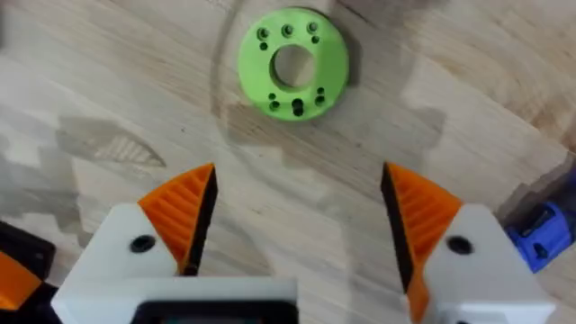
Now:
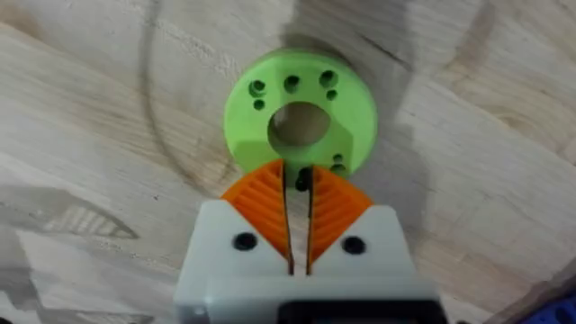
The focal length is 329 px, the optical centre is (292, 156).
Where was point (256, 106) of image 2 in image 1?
[261, 47]
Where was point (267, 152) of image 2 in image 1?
[269, 86]
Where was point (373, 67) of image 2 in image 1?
[347, 24]
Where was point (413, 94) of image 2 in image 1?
[377, 46]
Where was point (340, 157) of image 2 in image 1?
[322, 89]
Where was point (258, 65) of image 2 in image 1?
[264, 17]
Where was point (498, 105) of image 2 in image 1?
[440, 56]
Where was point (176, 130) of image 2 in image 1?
[202, 73]
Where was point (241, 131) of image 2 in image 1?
[250, 68]
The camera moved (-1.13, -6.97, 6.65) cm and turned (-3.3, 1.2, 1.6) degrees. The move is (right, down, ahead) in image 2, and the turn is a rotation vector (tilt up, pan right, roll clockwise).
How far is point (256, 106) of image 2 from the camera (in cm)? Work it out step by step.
Same point in image 1: (261, 47)
Lens distortion: small
Without the rotation = (261, 47) rotated by (3.3, -1.2, -1.6) degrees = (250, 26)
Shift in y = 26 − 106 = -80 px
Pixels from centre = 26 − 156 = -130 px
Depth = (focal length × move down − pixels from centre × move ahead) ÷ shift = (329 × (-6.97) − (-130) × 6.65) ÷ (-80) = (-2293.13 − (-864.5)) ÷ (-80) = -1428.63 ÷ (-80) = 17.9 cm
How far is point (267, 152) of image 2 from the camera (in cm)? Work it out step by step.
Same point in image 1: (269, 86)
Lens distortion: small
Without the rotation = (269, 86) rotated by (3.3, -1.2, -1.6) degrees = (259, 67)
Shift in y = 67 − 152 = -85 px
Pixels from centre = 67 − 156 = -89 px
Depth = (focal length × move down − pixels from centre × move ahead) ÷ shift = (329 × (-6.97) − (-89) × 6.65) ÷ (-85) = (-2293.13 − (-591.85)) ÷ (-85) = -1701.28 ÷ (-85) = 20.0 cm
